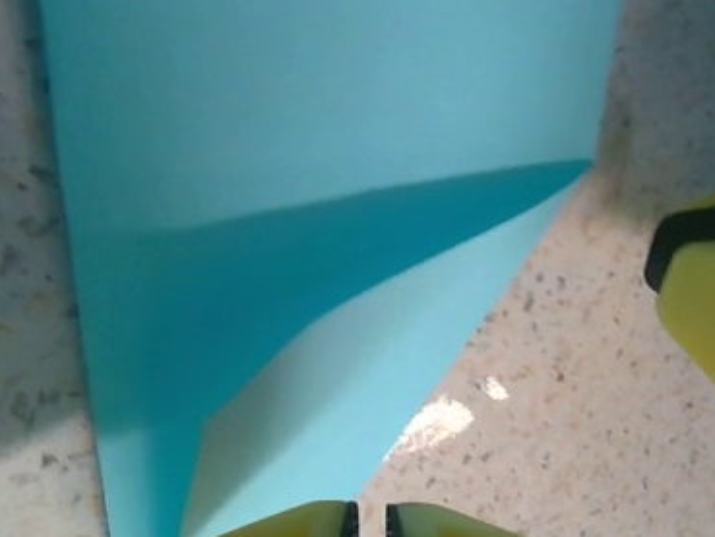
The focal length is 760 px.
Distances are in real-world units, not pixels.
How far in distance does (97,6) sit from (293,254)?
0.148 ft

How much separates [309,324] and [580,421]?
9.4 centimetres

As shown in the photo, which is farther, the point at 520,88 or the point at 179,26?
the point at 520,88

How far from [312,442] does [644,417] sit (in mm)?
115

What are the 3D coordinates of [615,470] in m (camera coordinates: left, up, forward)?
(-0.071, -0.056, 0.208)

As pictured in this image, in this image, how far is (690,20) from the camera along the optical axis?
0.154 meters

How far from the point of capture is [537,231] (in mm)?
149

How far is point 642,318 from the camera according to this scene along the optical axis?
18.6 centimetres

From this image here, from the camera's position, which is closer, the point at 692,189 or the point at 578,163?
the point at 578,163

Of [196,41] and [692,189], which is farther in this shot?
[692,189]

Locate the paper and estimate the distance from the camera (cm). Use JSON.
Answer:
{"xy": [322, 49], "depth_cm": 10.4}

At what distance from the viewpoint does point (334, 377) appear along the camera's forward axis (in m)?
0.130

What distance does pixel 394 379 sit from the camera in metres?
0.139

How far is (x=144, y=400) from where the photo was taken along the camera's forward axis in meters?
0.108

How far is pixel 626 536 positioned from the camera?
22.9cm

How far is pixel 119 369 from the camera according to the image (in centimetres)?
10.4

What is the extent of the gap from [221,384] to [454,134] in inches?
2.18

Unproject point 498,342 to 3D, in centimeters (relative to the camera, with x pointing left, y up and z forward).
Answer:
(-2.9, -1.5, 15.4)
